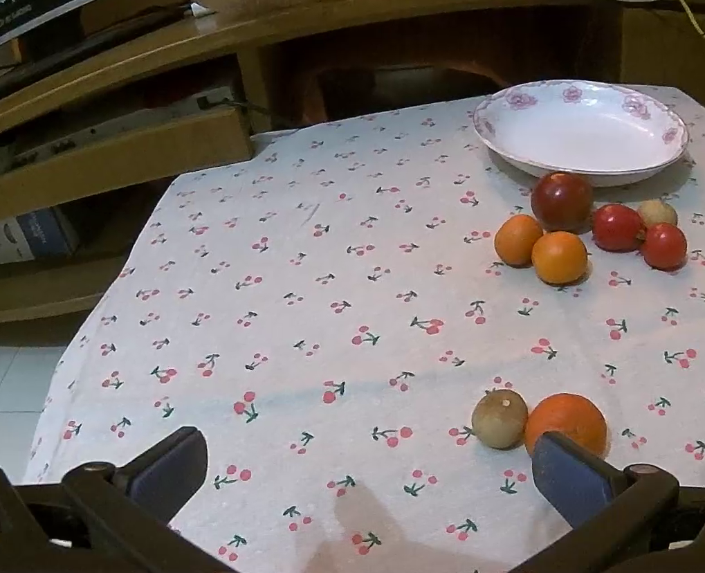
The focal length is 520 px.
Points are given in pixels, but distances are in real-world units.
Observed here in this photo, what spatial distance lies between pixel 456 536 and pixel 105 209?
2.405 ft

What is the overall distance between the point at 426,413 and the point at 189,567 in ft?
0.62

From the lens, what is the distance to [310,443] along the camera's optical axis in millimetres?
239

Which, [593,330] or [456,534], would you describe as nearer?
[456,534]

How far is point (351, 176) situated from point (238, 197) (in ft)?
0.32

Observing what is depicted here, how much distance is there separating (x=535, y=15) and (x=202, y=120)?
1.450 feet

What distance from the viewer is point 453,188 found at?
15.35 inches

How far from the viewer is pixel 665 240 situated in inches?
10.63

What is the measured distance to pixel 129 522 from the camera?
0.07 meters

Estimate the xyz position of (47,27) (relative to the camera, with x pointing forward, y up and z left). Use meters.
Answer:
(0.688, 0.449, 0.524)

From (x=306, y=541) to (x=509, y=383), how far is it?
0.12m

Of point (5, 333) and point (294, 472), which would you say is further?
point (5, 333)

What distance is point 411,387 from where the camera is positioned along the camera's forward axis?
0.25 meters

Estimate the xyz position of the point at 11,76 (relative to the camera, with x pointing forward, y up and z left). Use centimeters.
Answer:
(66.0, 35.2, 56.2)

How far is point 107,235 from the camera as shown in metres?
0.73

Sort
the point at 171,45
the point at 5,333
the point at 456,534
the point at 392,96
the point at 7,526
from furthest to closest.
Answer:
the point at 5,333 → the point at 392,96 → the point at 171,45 → the point at 456,534 → the point at 7,526

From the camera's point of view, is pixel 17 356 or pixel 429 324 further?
pixel 17 356

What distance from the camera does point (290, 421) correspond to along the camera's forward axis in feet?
0.82

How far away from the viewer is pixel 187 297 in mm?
344

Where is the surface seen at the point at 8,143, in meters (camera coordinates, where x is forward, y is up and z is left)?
(0.532, 0.187, 0.438)

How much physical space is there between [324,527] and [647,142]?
15.20 inches

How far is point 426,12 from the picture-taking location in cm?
47.0

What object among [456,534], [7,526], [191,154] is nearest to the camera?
[7,526]
